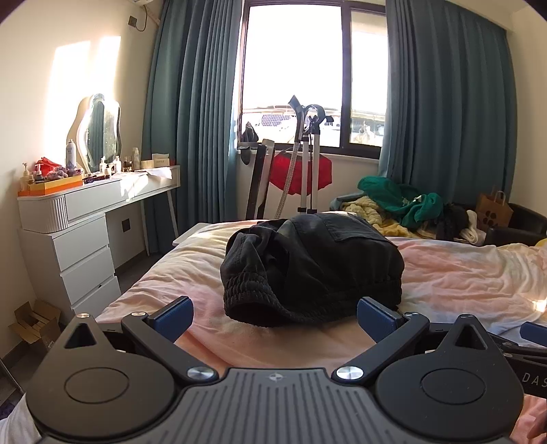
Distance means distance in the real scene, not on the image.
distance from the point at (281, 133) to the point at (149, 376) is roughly 2150 mm
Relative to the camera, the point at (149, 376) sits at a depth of 54 mm.
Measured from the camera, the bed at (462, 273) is 581 mm away.
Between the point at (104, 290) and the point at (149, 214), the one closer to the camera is the point at (104, 290).
